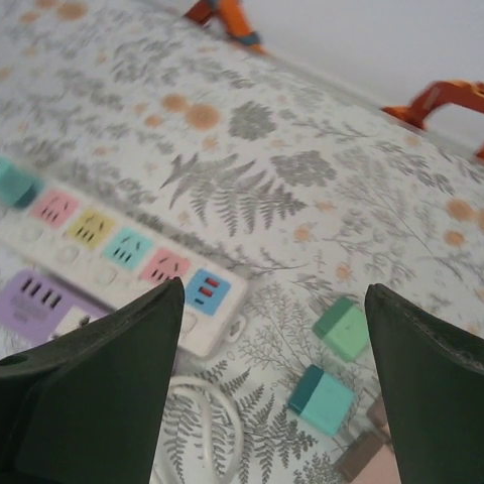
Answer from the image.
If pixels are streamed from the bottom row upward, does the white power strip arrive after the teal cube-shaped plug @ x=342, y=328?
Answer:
Yes
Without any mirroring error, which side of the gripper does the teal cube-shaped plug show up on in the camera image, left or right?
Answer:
Right
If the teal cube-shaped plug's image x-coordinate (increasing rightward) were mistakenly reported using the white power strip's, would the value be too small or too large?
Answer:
Too small
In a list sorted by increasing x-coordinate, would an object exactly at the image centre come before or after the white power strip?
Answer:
After
